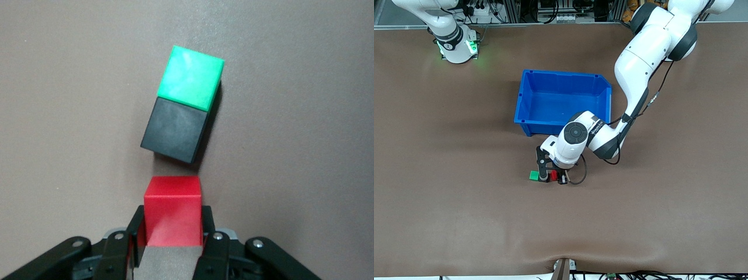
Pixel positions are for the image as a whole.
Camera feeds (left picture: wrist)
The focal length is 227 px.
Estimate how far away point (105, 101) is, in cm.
19.2
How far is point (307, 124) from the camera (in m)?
0.174
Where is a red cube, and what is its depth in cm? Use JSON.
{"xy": [173, 210], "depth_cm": 13.7}
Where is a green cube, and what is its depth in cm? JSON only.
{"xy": [192, 78], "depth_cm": 15.3}
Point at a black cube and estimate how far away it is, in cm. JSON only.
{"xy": [174, 129], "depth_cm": 15.3}
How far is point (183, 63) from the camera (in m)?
0.154
